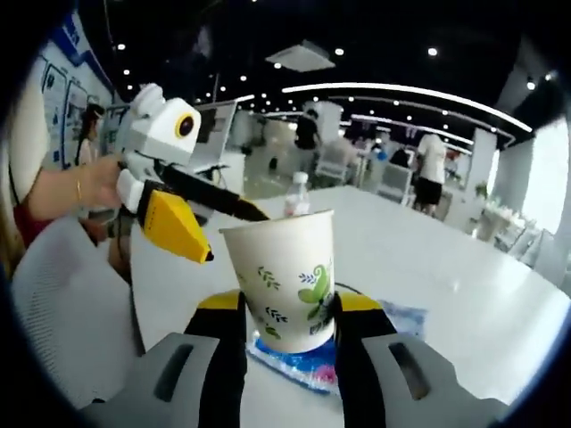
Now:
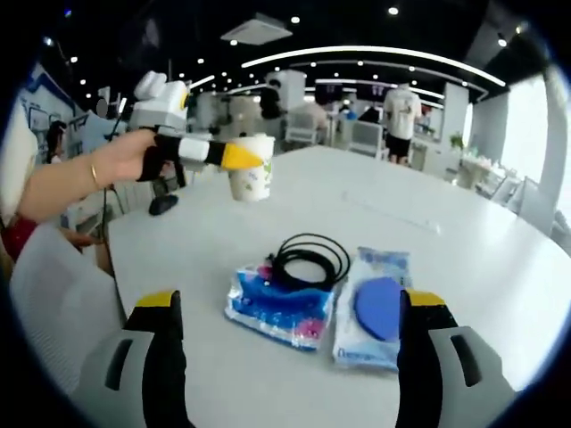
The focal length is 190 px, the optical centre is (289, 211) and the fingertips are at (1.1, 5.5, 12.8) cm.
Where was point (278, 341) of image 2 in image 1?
[296, 382]
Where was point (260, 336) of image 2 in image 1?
[279, 375]
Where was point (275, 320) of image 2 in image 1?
[295, 362]
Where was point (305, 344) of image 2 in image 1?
[320, 387]
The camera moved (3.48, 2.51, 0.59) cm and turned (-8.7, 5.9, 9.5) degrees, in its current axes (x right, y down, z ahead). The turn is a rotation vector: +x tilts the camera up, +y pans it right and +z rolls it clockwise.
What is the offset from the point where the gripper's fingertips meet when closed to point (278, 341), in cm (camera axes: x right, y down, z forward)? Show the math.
In image 1: (296, 382)
Lens distortion: too large to triangulate
Estimated depth ≈ 18.9 cm
Right of the camera ≈ -1.2 cm
Down from the camera ≈ 15.8 cm
From the fingertips = (right, down, depth) - fingertips = (-1.2, 15.8, 18.9) - (1.1, 5.5, 12.8) = (-2.3, 10.3, 6.1) cm
Would the fingertips close on that exact spot? no
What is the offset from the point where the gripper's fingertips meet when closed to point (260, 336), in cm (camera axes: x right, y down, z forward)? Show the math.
In image 1: (279, 375)
Lens distortion: too large to triangulate
Estimated depth ≈ 19.4 cm
Right of the camera ≈ -3.6 cm
Down from the camera ≈ 15.4 cm
From the fingertips = (right, down, depth) - fingertips = (-3.6, 15.4, 19.4) - (1.1, 5.5, 12.8) = (-4.7, 9.9, 6.6) cm
Would the fingertips close on that exact spot? no
